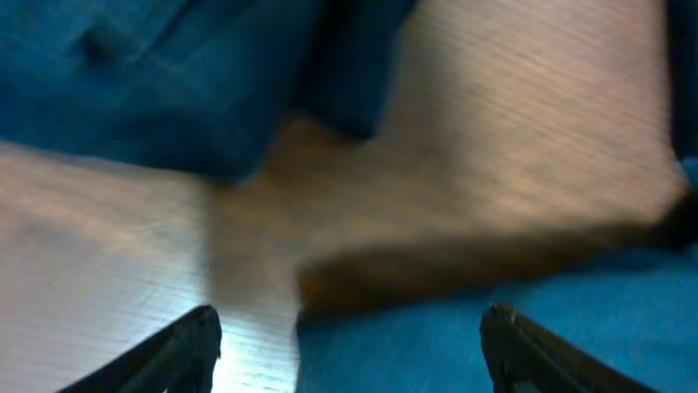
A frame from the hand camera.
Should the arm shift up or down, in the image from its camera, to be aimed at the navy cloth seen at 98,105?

up

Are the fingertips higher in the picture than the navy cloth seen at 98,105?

no

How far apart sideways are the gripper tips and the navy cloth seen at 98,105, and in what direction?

left by 8.0 cm

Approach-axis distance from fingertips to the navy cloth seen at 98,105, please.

roughly 4.2 cm

